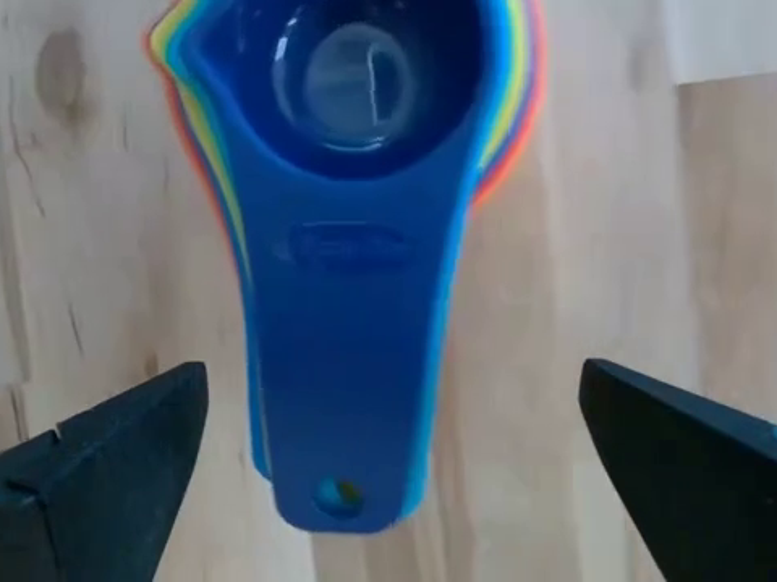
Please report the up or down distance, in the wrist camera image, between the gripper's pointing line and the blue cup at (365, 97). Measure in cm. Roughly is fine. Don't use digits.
six centimetres up
